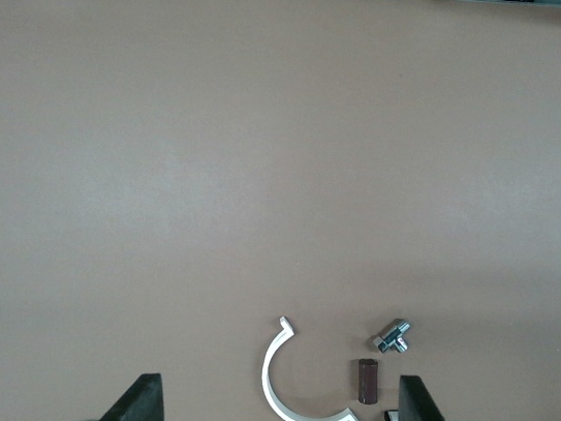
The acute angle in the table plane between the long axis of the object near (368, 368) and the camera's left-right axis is 90 deg.
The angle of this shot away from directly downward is 3 deg.
